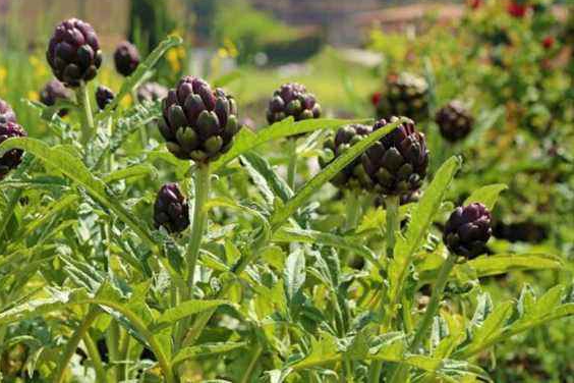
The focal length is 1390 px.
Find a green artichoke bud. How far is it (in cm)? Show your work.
Pixel: (197, 120)
Edges: (182, 77), (211, 160)
Size in the image = √((211 − 182)² + (160 − 77)²) = 88 px
Real size ≈ 8.9 cm
Depth = focal length × real size ÷ size in the image = 1390 × 8.9 ÷ 88 = 140.6 cm
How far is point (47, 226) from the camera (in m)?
1.60
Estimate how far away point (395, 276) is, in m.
1.53
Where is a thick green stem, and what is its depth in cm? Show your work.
Pixel: (197, 224)
Edges: (186, 299), (206, 164)
Size in the image = √((206 − 186)² + (299 − 164)²) = 136 px
Real size ≈ 14.5 cm
Depth = focal length × real size ÷ size in the image = 1390 × 14.5 ÷ 136 = 148.2 cm
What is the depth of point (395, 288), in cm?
155.1
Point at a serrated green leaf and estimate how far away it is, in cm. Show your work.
Pixel: (327, 171)
Edges: (272, 222), (400, 120)
Size in the image = √((400 − 272)² + (222 − 120)²) = 164 px
Real size ≈ 16.9 cm
Depth = focal length × real size ÷ size in the image = 1390 × 16.9 ÷ 164 = 143.2 cm
